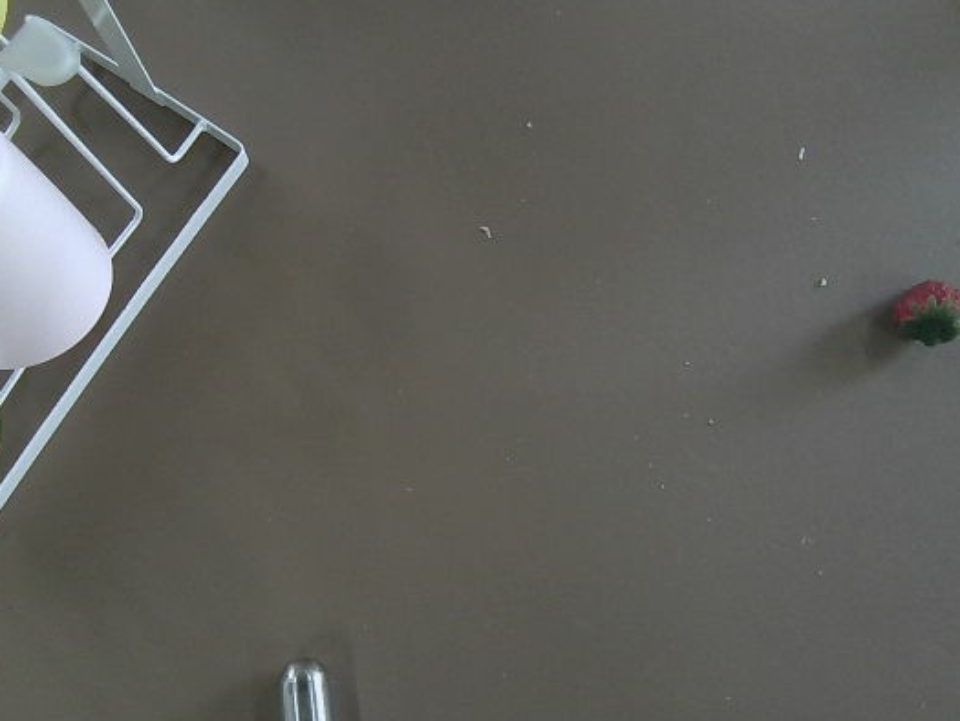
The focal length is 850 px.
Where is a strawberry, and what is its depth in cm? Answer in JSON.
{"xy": [929, 312], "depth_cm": 41.5}
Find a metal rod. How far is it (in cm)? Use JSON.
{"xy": [302, 681], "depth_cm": 38.7}
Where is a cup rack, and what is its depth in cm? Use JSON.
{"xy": [116, 55], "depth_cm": 40.6}
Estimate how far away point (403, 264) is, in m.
0.434
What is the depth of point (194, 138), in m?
0.432
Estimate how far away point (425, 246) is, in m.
0.436
